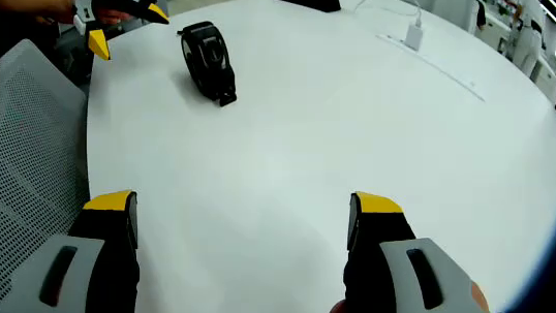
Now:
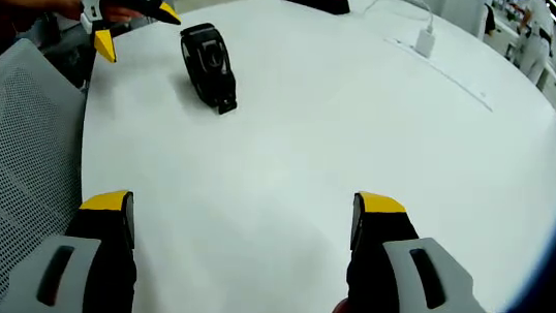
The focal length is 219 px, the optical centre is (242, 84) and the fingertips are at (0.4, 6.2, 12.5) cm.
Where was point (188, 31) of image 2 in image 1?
[189, 29]
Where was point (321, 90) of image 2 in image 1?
[317, 83]
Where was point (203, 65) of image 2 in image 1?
[204, 60]
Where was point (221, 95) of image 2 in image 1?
[222, 89]
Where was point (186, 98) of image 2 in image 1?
[187, 93]
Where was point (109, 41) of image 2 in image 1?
[103, 41]
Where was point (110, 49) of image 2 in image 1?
[104, 48]
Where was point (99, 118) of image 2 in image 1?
[101, 116]
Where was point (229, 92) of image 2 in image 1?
[229, 85]
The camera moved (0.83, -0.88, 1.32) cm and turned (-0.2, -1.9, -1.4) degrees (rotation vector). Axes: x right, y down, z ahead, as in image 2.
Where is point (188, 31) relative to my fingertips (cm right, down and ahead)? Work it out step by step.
Match in image 1: (189, 29)
Lens distortion: small
Corrected for the turn = (189, 29) rotated by (0.2, 1.9, 1.4) degrees = (198, 27)
Shift in x = 198 − 188 = 10 px
Pixels from centre = 198 − 242 = -44 px
Depth = (focal length × move right − pixels from centre × move ahead) ÷ shift = (219 × 0.83 − (-44) × 1.32) ÷ 10 = (181.77 − (-58.08)) ÷ 10 = 239.85 ÷ 10 = 24.0 cm
Right of the camera ≈ -6.2 cm
Down from the camera ≈ -6.1 cm
From the fingertips = (right, down, depth) − fingertips = (-6.2, -6.1, 24.0) − (0.4, 6.2, 12.5) = (-6.6, -12.3, 11.5) cm
Is that point where the fingertips would close? no
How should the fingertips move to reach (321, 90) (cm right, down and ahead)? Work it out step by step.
Match in image 1: (317, 83)
Lens distortion: small
Corrected for the turn = (317, 83) rotated by (0.2, 1.9, 1.4) degrees = (325, 84)
Shift in y = 84 − 90 = -6 px, too small to triangulate
Estimated depth ≈ 27.3 cm
Right of the camera ≈ 10.3 cm
Down from the camera ≈ 0.7 cm
From the fingertips = (right, down, depth) − fingertips = (10.3, 0.7, 27.3) − (0.4, 6.2, 12.5) = (9.9, -5.5, 14.8) cm
Is that point where the fingertips would close? no
